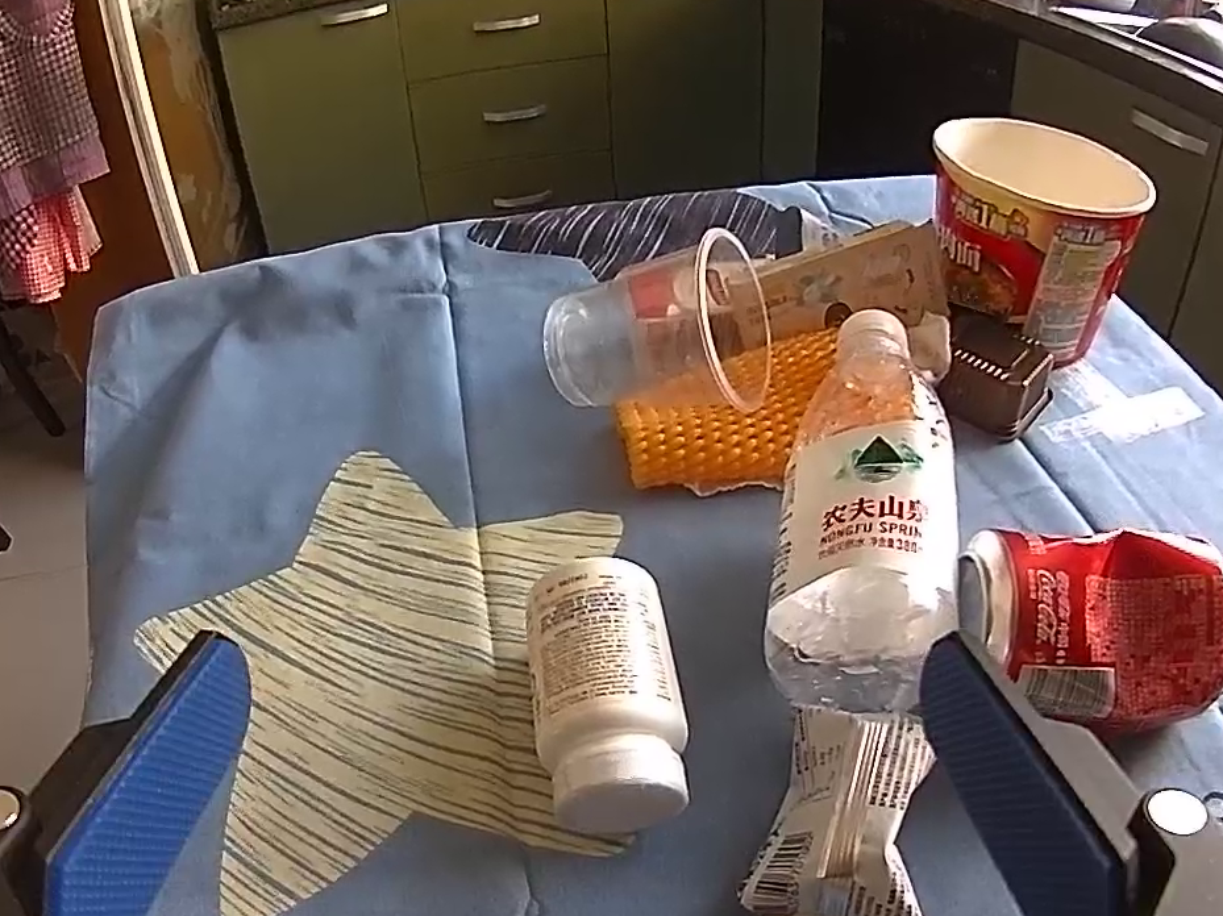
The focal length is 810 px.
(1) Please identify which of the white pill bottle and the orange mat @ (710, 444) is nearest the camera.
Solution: the white pill bottle
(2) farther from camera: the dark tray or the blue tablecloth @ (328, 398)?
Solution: the blue tablecloth
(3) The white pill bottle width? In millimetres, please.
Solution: 44 millimeters
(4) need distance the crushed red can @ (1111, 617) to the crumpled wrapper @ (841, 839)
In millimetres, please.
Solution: 113 millimeters
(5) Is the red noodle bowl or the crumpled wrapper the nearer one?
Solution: the crumpled wrapper
